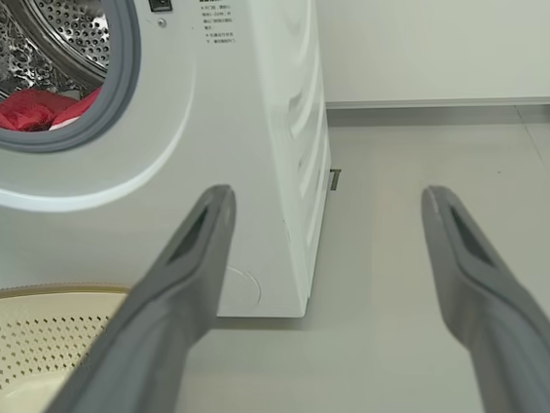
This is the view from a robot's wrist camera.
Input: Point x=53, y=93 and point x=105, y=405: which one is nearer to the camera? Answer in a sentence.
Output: Point x=105, y=405 is in front.
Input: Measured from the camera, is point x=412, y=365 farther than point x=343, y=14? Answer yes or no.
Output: no
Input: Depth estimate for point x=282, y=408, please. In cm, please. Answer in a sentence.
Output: It's roughly 55.7 cm from the lens.
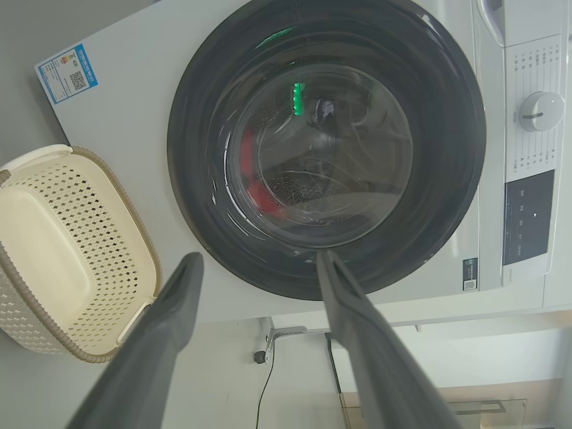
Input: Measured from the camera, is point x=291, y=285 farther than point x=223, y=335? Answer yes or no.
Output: no
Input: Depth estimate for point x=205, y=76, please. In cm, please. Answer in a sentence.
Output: It's roughly 40.6 cm from the lens.
